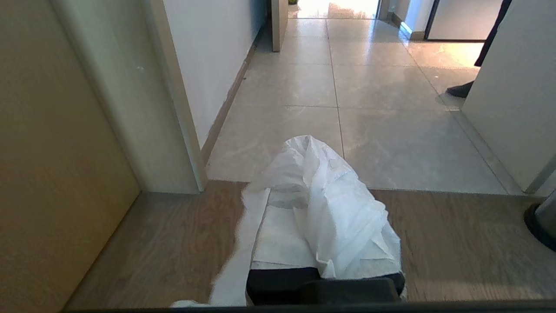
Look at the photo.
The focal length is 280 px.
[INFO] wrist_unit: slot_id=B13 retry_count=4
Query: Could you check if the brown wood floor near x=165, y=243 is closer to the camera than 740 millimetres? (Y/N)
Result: N.
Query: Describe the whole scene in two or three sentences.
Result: A crumpled white piece of thin, cloth-like or paper-like material is at the black gripper in the foreground. Beyond it, a brown wood-look floor meets pale tiles that lead down a hallway toward a bright area. Part of a person wearing dark clothing and a dark shoe is visible at the right.
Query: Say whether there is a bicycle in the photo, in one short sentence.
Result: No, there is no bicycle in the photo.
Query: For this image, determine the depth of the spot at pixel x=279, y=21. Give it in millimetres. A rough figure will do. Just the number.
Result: 2071
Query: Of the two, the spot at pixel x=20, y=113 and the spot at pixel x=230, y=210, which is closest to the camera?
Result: spot at pixel x=20, y=113
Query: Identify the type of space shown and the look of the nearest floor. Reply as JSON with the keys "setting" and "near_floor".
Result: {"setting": "indoor doorway and hallway", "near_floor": "brown wood-look"}
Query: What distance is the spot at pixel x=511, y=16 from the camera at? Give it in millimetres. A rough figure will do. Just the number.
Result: 1179
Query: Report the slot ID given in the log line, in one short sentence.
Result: The slot ID is B13.
